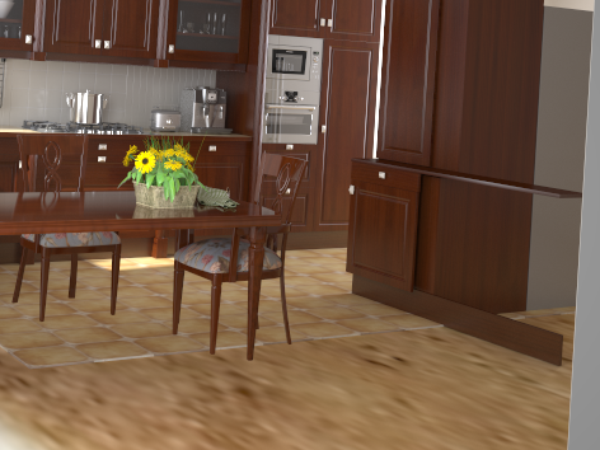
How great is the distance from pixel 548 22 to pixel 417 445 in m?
3.07

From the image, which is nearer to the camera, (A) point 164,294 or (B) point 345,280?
(A) point 164,294

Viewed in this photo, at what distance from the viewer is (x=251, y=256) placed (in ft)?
14.1

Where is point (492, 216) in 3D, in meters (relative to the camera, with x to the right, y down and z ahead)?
(1.07, -0.05, 6.29)

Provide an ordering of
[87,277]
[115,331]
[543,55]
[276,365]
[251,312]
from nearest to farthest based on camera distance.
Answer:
[251,312] → [276,365] → [115,331] → [543,55] → [87,277]

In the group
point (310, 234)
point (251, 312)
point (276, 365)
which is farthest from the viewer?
point (310, 234)

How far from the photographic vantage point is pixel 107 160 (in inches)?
286

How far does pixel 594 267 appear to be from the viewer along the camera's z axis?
1.56 meters

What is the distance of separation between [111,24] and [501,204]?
2.80 metres

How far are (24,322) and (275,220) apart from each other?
6.19 ft

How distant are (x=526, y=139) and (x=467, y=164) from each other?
0.46 meters

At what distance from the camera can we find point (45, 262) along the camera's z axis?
476cm

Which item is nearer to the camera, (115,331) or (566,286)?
(115,331)

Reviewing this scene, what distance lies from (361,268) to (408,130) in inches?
33.2

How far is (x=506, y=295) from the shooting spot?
6.43 meters

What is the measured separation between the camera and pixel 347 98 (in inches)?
323

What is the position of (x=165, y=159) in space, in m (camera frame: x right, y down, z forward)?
(-0.51, -0.25, 4.33)

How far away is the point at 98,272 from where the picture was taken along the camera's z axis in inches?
273

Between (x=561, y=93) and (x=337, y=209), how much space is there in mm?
2316

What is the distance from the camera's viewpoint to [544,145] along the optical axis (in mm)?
6437

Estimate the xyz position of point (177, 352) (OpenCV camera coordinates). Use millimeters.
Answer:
(-550, 565, 5214)

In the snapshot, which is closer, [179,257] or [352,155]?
[179,257]

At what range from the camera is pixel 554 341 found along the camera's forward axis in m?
5.38
